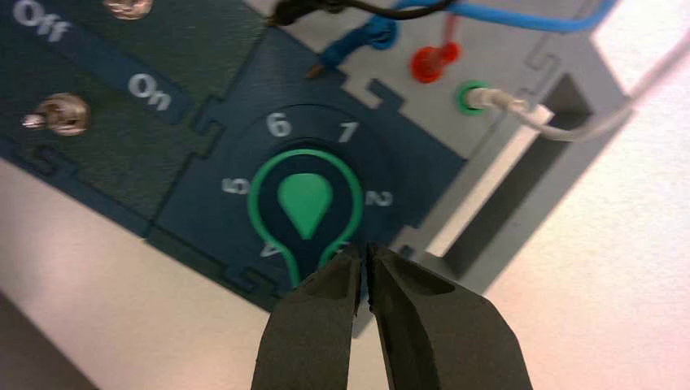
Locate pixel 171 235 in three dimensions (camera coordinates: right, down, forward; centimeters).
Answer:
(-7.6, 1.9, 15.3)

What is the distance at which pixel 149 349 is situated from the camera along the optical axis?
26.5 cm

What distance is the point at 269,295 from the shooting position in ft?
0.528

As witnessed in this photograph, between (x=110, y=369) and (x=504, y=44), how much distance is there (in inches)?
13.51

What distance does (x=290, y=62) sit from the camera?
138 millimetres

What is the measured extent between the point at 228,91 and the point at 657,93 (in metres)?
0.265

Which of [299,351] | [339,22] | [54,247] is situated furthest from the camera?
[54,247]

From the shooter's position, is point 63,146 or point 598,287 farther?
point 598,287

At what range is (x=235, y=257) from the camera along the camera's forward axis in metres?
0.156

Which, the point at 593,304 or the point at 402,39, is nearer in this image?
the point at 402,39

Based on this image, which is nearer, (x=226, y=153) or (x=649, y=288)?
(x=226, y=153)

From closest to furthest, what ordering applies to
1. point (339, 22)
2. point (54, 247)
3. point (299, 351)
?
point (299, 351)
point (339, 22)
point (54, 247)

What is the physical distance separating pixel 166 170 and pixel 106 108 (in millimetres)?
34

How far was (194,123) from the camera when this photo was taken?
142mm

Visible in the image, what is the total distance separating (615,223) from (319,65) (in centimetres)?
24.2

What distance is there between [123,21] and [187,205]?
0.251ft

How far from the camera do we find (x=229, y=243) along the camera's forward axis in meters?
0.155

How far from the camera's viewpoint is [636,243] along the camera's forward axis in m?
0.249

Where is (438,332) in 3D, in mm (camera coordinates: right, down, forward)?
(20, 29, 72)

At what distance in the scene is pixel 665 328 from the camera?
266mm

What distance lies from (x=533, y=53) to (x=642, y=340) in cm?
26.7

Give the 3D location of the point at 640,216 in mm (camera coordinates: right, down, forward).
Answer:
(212, 17, 244)

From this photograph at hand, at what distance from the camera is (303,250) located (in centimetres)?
13.4
